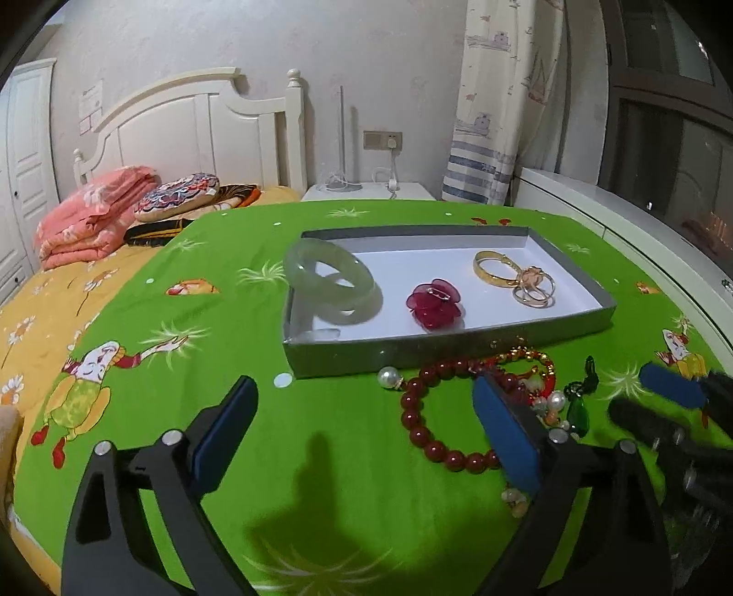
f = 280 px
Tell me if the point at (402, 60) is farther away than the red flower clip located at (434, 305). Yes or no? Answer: yes
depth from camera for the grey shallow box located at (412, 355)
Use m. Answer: The camera is 0.176 meters from the grey shallow box located at (412, 355).
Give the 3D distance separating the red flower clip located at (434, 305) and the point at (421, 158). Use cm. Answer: It comes to 120.5 centimeters.
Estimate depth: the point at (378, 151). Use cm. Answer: It's 116.1 centimeters away.
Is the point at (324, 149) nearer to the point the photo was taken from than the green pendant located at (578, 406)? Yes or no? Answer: no
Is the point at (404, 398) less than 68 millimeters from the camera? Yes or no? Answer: no
